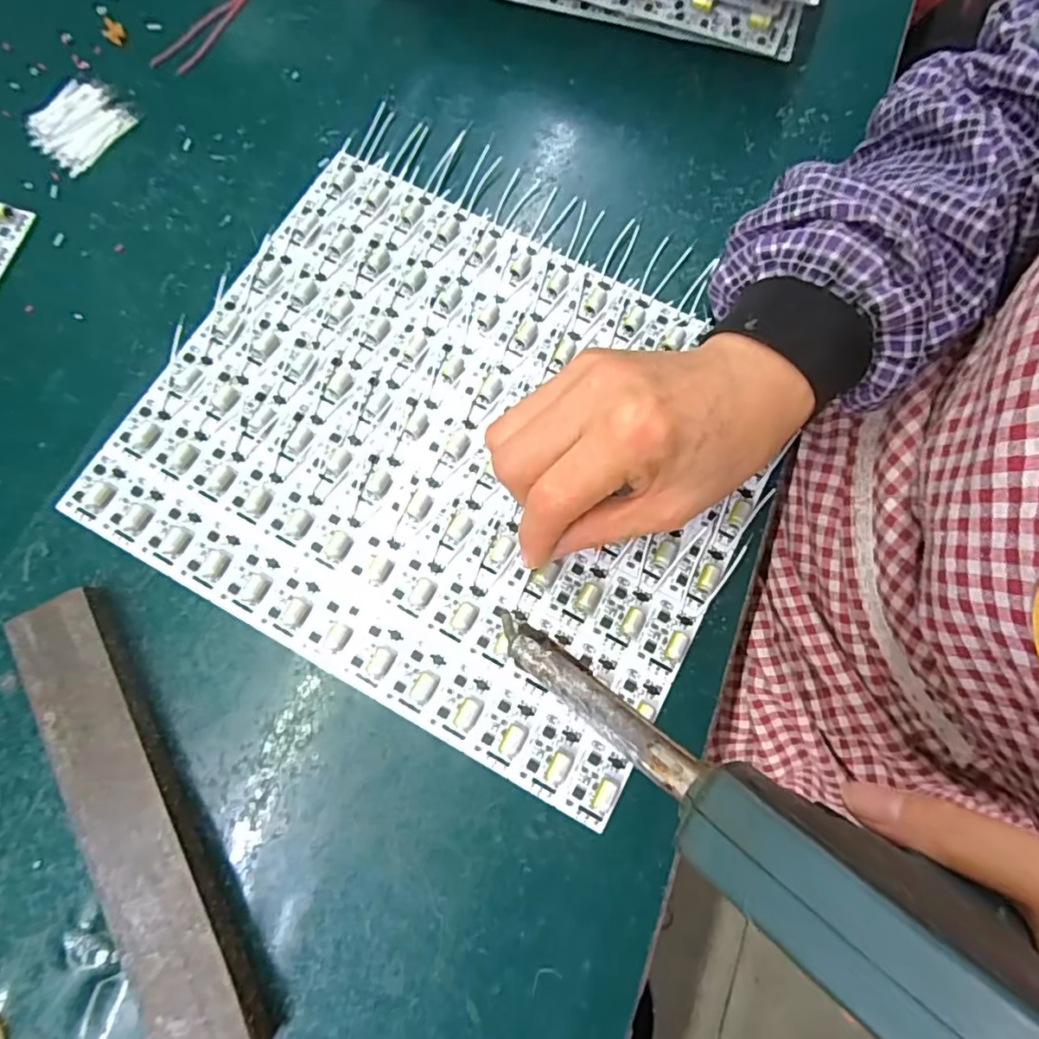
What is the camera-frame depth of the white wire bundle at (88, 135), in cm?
33.4
